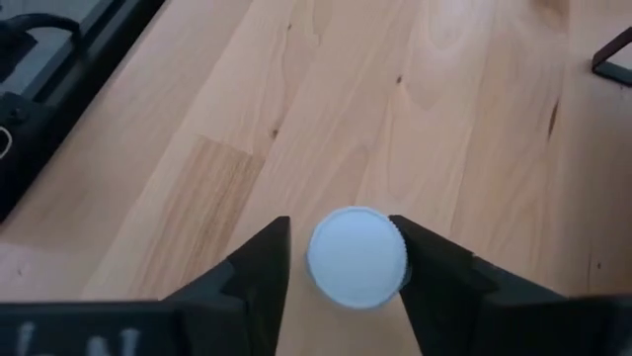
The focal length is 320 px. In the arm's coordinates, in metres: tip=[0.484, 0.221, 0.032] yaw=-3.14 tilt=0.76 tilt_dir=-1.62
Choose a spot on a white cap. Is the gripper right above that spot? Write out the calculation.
White cap: at (356, 250)
Spot straight below the gripper: (343, 233)
Error right in the picture ≈ 0.000 m
Error up in the picture ≈ -0.010 m
Picture right, in the arm's axes = (cos(yaw), sin(yaw)) = (cos(-3.14), sin(-3.14)) = (-1.000, -0.002)
Picture up, in the arm's axes = (-sin(yaw), cos(yaw)) = (0.002, -1.000)
Move = error right × picture right + error up × picture up = 0.000 × (-1.000, -0.002) + (-0.010) × (0.002, -1.000) = (0.000, 0.010) m
Goal = tip + move = (0.484, 0.221) + (0.000, 0.010) = (0.484, 0.231) m
Length of the move = √(0.000² + 0.010²) = 0.010 m
Lined up (within 0.02 m)? 0.010 < 0.02, so yes
